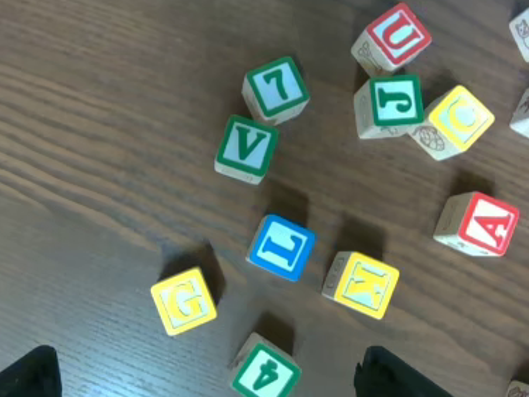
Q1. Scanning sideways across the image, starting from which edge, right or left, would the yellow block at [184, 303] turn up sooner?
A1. left

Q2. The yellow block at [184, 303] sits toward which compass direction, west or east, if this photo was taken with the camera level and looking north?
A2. west

